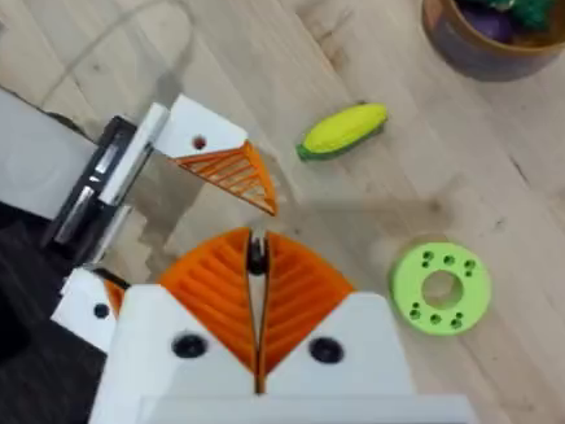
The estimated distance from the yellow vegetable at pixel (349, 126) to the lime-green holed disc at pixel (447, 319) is 20.5 centimeters.
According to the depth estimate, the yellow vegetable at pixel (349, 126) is 44.1 centimeters from the camera.
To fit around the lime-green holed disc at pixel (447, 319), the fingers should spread 9.1 centimeters.
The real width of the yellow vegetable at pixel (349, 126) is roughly 3.4 centimeters.
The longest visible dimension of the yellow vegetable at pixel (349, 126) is 9.3 centimeters.
